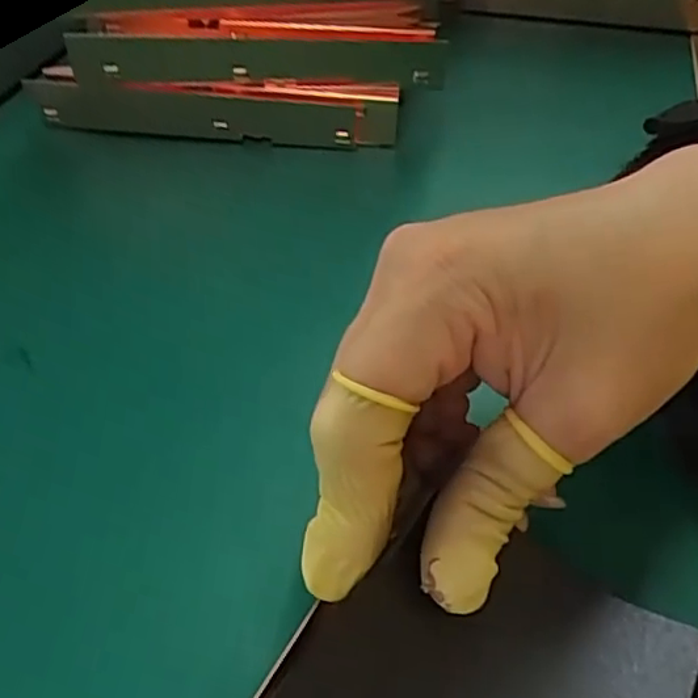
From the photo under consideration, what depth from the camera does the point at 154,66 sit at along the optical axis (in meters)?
0.33

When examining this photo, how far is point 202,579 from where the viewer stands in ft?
1.68

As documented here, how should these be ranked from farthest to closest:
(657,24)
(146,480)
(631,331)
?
1. (146,480)
2. (657,24)
3. (631,331)

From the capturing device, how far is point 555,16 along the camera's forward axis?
0.45 metres

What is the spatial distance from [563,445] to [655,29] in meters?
0.38

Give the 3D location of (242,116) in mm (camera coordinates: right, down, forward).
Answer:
(-49, -107, 338)

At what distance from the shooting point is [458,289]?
148mm

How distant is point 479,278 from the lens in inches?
5.91

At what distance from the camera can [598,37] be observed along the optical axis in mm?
447

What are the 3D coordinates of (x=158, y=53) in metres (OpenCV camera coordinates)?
(-0.084, -0.130, 0.322)

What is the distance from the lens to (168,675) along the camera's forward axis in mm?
512

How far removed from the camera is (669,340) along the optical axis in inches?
6.18

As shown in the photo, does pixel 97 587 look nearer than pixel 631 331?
No

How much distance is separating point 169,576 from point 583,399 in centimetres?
42.5

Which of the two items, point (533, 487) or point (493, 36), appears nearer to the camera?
point (533, 487)

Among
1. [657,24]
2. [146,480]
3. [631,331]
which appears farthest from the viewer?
[146,480]

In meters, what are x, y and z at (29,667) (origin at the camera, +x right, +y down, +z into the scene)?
(-0.218, 0.217, 0.501)

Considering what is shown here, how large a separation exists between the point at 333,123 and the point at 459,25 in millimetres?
171

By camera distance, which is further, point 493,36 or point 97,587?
point 97,587

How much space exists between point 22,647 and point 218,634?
5.21 inches

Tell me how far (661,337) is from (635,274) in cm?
1.5

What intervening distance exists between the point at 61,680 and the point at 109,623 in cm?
4.8

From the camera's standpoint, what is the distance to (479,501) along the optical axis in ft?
0.55
